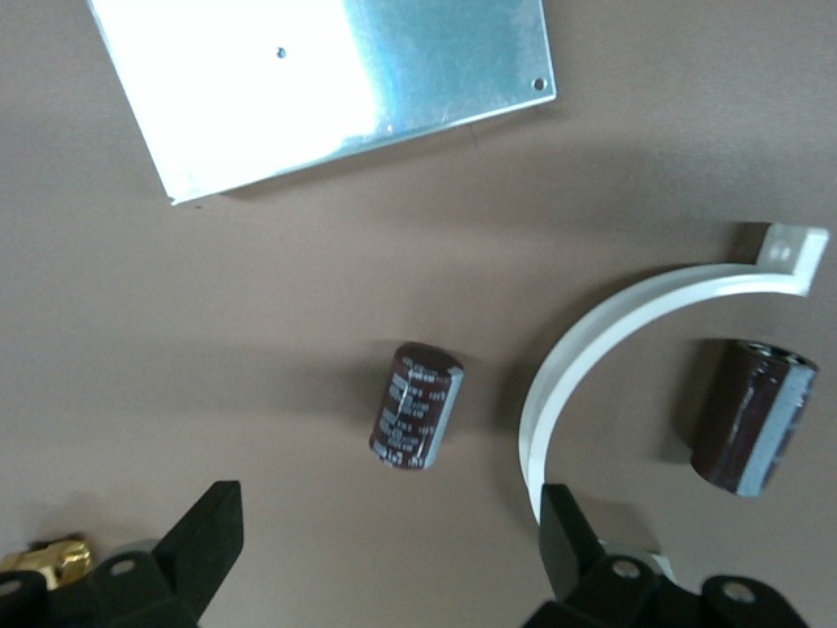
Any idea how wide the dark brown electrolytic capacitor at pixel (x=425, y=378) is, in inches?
about 1.1 in
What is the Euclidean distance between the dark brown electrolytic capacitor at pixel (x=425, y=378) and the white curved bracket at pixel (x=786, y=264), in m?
about 0.145 m
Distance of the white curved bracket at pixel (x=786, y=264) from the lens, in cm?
about 19.2 cm
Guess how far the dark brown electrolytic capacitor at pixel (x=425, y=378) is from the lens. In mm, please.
about 200 mm
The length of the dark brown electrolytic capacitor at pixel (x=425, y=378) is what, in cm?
about 5.1 cm
